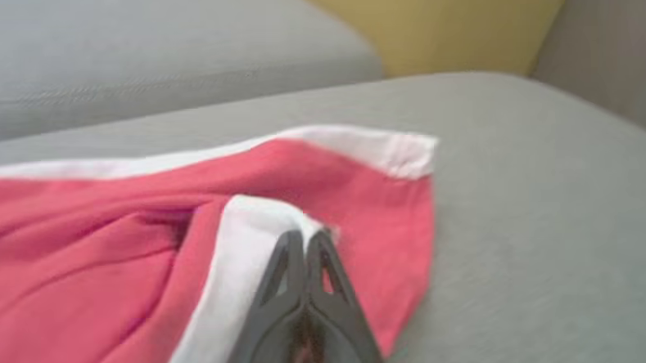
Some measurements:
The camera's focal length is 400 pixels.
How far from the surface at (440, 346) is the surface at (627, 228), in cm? approximately 18.8 centimetres
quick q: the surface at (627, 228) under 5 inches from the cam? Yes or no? no
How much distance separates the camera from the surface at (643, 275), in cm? approximately 22.7 centimetres
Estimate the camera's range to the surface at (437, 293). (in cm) approximately 18.2 centimetres
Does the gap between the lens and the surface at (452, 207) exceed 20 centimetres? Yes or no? yes
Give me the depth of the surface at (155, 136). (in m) approximately 0.262 metres
